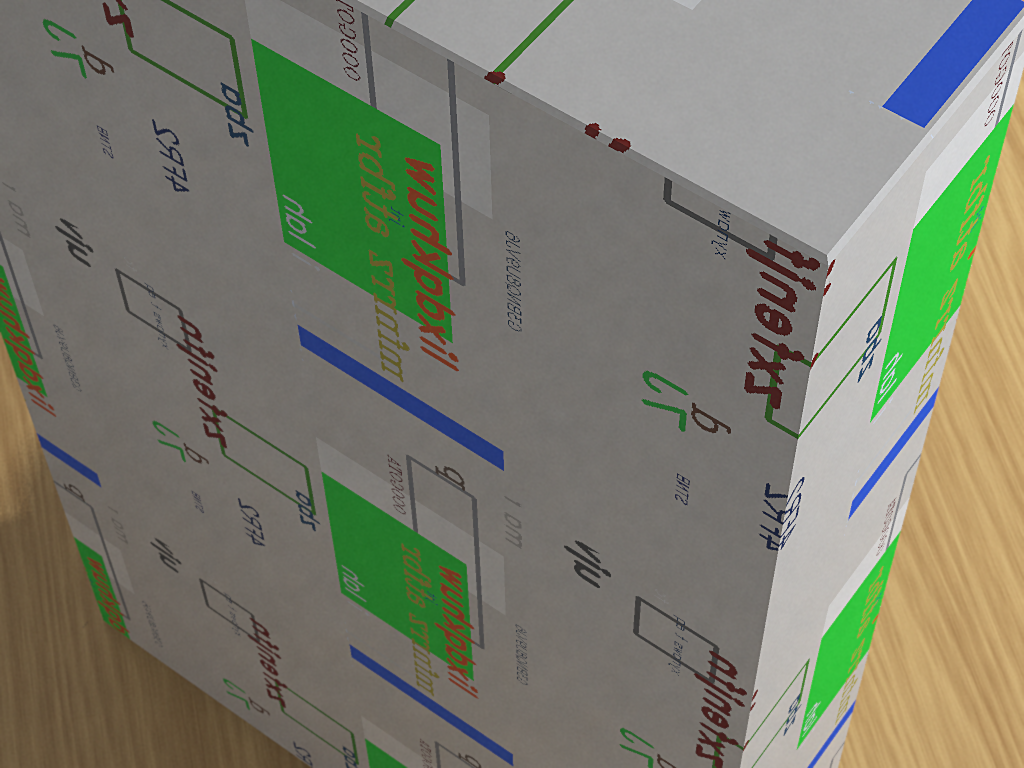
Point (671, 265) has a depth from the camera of 290 millimetres.
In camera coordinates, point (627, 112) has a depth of 282 millimetres.
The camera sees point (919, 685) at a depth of 570 millimetres.
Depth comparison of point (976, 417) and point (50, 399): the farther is point (976, 417).
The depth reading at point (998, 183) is 666 millimetres.
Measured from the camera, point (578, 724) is 424 millimetres away.
